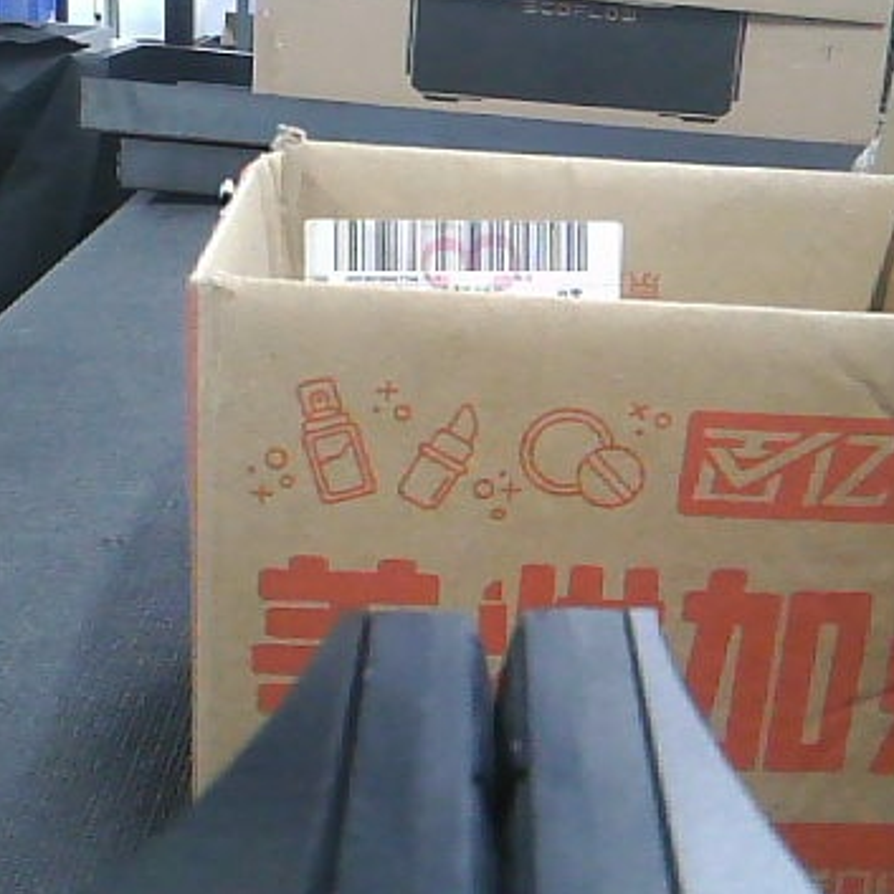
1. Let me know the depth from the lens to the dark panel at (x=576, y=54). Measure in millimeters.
about 888mm
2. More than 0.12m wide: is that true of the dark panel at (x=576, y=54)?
no
